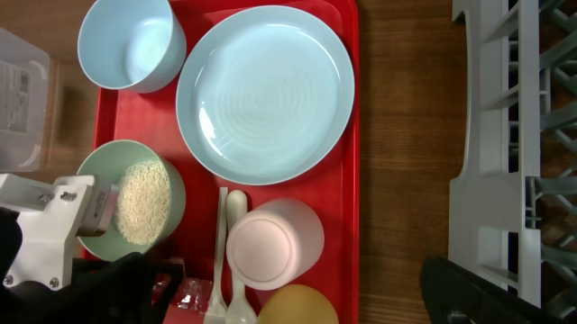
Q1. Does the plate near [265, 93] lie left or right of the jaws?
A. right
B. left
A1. B

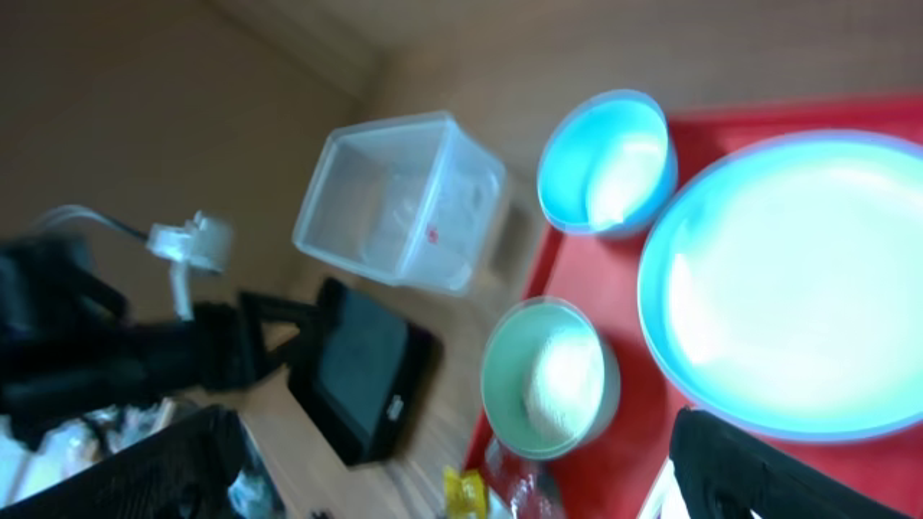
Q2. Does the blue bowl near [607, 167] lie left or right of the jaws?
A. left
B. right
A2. B

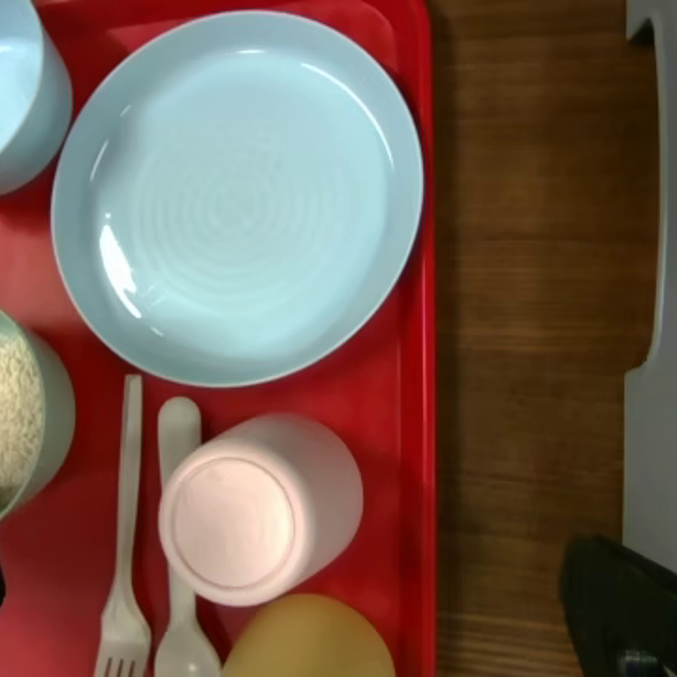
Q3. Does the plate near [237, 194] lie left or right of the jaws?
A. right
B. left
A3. B

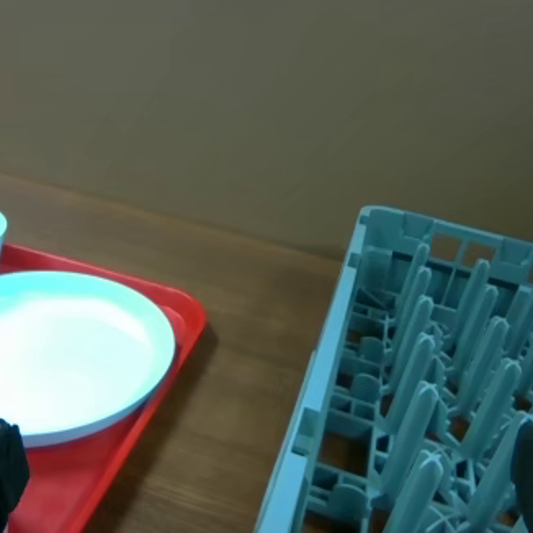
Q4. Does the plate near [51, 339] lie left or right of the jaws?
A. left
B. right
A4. A

